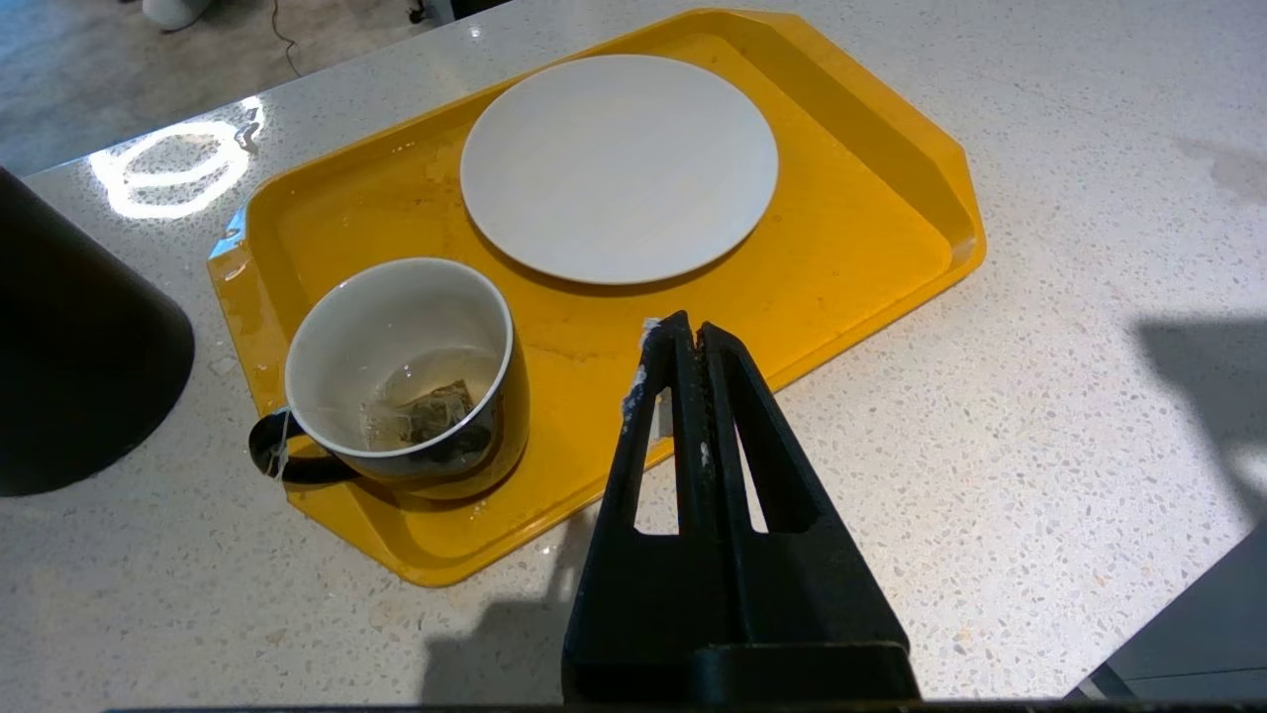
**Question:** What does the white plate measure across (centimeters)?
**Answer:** 20.1 centimetres

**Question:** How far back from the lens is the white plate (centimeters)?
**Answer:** 42.3 centimetres

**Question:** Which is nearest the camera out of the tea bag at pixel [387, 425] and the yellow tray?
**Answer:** the tea bag

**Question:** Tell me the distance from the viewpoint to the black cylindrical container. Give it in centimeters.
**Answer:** 31.0 centimetres

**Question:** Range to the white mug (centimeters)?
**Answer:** 29.4 centimetres

